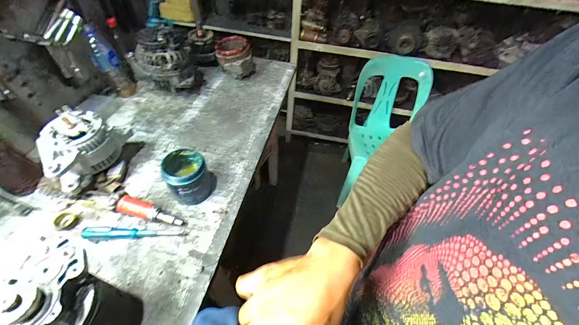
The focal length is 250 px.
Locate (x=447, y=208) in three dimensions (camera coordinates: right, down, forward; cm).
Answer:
(16.8, 4.9, 26.7)

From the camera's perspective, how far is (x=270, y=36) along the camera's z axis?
1700 millimetres

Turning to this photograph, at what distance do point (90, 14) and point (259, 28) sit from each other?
1.304m

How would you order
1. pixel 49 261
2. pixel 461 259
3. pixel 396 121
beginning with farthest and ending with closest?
pixel 396 121
pixel 49 261
pixel 461 259

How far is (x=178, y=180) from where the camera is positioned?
1.696 feet

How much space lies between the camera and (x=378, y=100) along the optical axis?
1502 mm

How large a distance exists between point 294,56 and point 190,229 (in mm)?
1274

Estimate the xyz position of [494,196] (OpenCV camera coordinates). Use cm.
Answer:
(16.7, 2.8, 20.4)

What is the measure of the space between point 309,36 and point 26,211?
4.466 feet

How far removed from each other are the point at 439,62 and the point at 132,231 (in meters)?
1.533

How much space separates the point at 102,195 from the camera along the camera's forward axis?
0.582 meters

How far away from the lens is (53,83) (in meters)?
0.670

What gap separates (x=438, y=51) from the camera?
1345 mm

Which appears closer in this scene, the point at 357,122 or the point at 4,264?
the point at 4,264

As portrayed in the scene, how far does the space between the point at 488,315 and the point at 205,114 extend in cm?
78.7

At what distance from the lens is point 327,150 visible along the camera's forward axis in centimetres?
207.4

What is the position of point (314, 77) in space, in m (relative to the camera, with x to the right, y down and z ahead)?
(0.168, -0.578, 1.709)

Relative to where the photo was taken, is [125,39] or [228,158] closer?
[228,158]

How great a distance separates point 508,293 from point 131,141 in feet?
2.628

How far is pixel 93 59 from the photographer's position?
70.4 cm

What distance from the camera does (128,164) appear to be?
64.1cm

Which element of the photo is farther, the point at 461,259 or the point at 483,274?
the point at 461,259

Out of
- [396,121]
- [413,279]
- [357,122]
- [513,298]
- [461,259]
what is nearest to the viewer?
[513,298]
